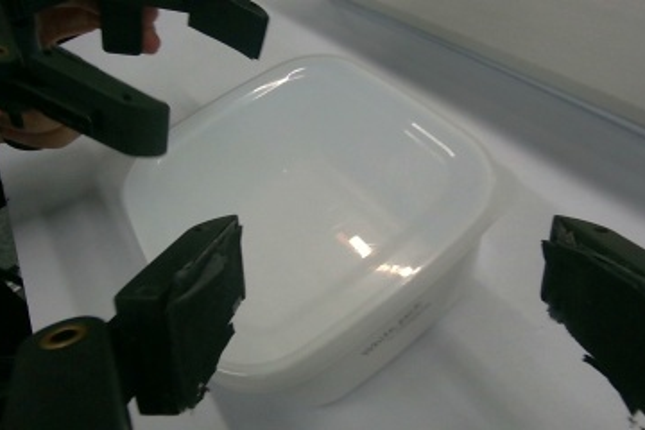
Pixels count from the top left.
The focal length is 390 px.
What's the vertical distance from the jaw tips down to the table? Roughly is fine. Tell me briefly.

The drop is 7 cm.

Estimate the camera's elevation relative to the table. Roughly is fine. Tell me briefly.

It's 16 cm up.

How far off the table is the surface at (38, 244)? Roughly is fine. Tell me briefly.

It's 0 cm up.

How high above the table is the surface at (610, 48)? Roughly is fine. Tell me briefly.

Its height is 2 cm.

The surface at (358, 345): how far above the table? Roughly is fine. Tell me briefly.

Its height is 0 cm.

